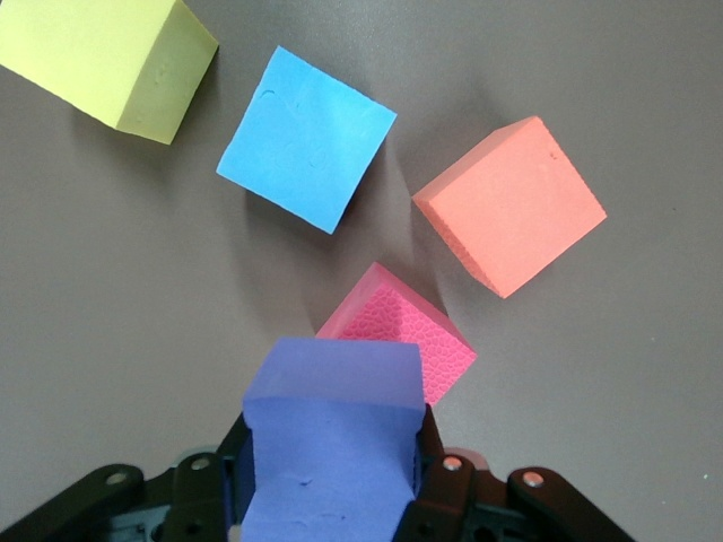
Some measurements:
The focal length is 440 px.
Before I pick it up, is the light blue block at x=307, y=140 wider than 20 mm? Return JSON. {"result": true}
How far apart are the yellow block at x=129, y=61 and the light blue block at x=307, y=140 in real space, point to point, in mm? Return JSON. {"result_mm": 81}
How far does the yellow block at x=129, y=61 lie from the point of view of this shot, in mm? Return JSON. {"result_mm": 184}
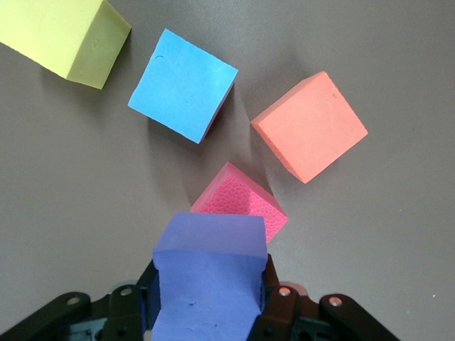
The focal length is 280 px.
How far apart are the light blue block at x=185, y=83 and the orange block at x=310, y=126 in real space, point to point, in mm? Return JSON. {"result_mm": 97}
How far does the yellow block at x=75, y=37 lie from the point of view of this shot, in mm? Return JSON. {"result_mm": 189}
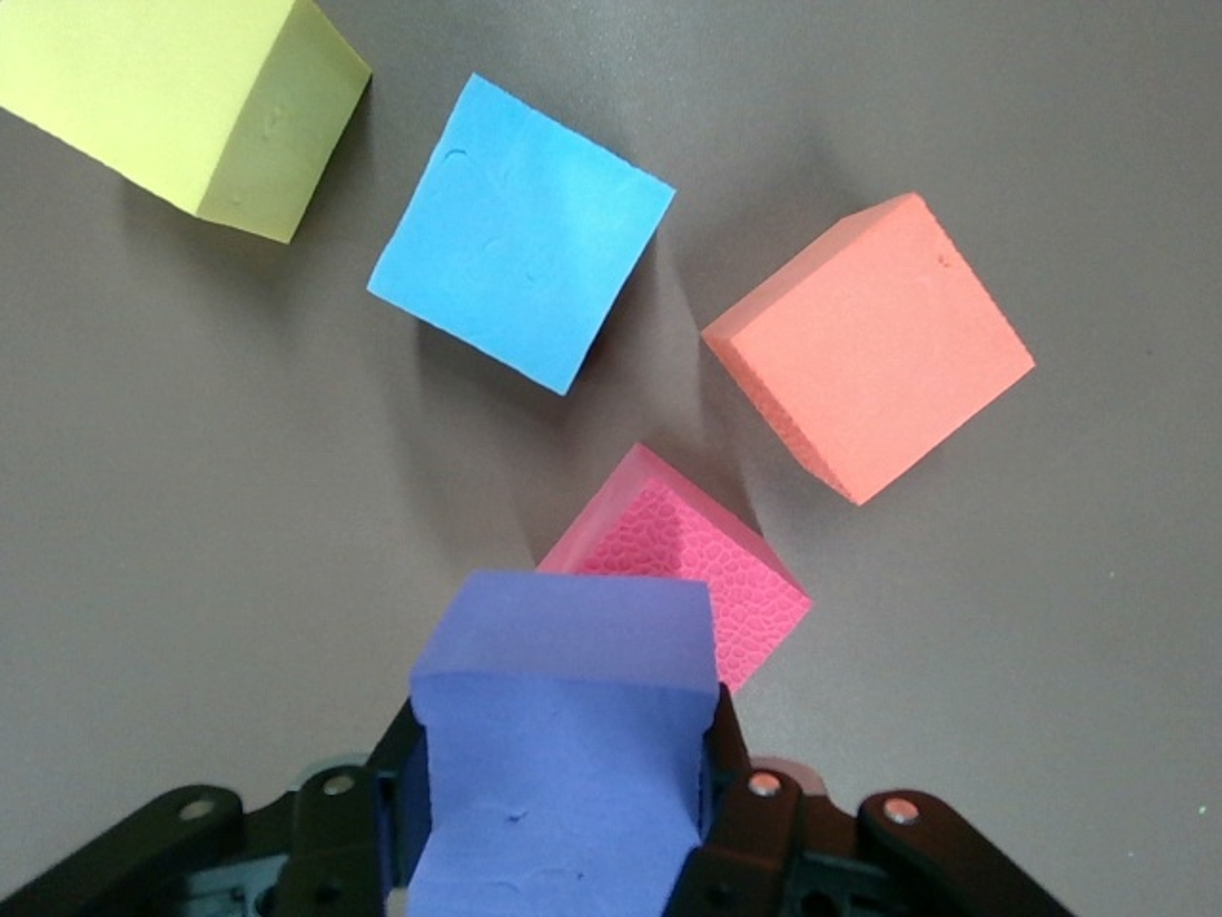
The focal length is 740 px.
How far apart are the yellow block at x=218, y=104 and the light blue block at x=520, y=239 in real space, point to point, in mm? Return JSON. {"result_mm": 81}
How far does the light blue block at x=520, y=239 lie from the point of view of this shot, in mm? Return JSON. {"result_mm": 191}
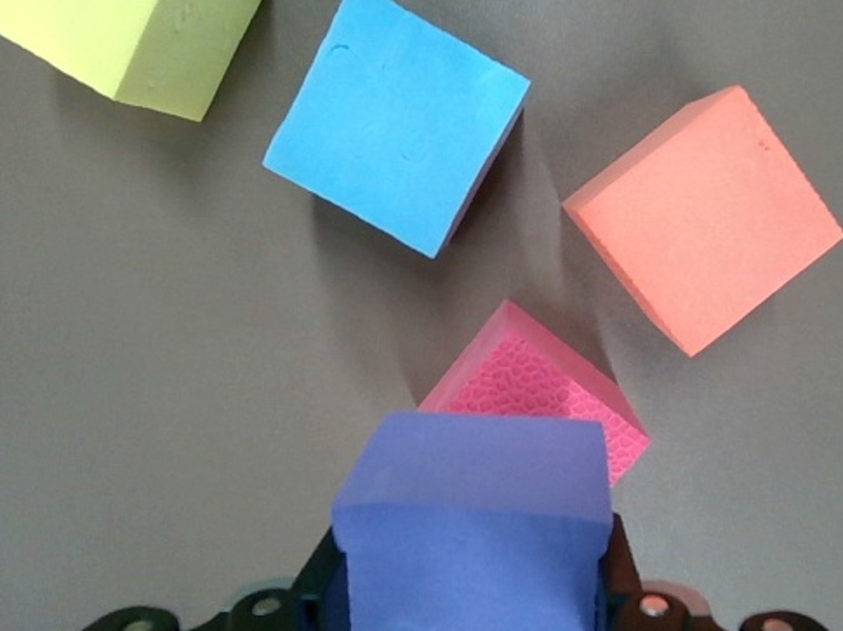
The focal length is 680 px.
How far apart are the light blue block at x=400, y=119 and the orange block at x=706, y=218 in real space, point to point, in mm? Return JSON. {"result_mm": 98}
How far does the red-pink block at x=517, y=371 lie from the point of view of this shot, in mm? Return JSON. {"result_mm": 213}
